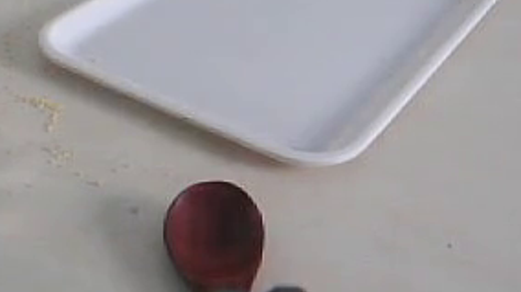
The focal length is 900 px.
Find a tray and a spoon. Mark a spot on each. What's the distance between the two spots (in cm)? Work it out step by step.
Tray: at (287, 32), depth ≈ 53.2 cm
Spoon: at (213, 232), depth ≈ 37.5 cm
Difference across the image ≈ 10.3 cm
Depth difference = 53.2 − 37.5 = 15.7 cm
Straight-line distance = √(difference across the image² + depth difference²) = √(10.3² + 15.7²) = 18.8 cm
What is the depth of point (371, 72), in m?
0.502
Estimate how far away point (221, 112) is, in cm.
46.1
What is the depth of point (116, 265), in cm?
37.2
